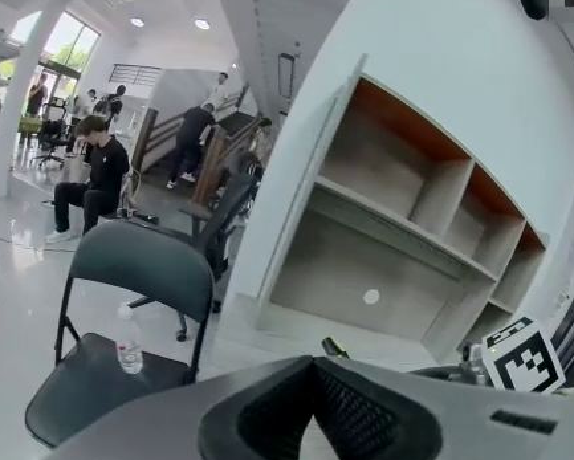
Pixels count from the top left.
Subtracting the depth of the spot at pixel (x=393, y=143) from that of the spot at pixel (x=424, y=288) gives 0.068 meters.
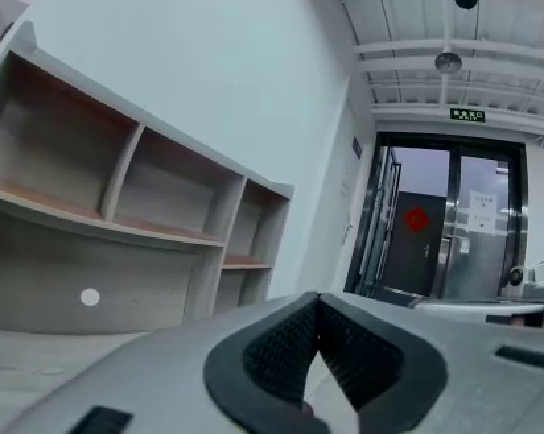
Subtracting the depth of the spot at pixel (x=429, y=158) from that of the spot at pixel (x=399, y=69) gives -0.732 meters.
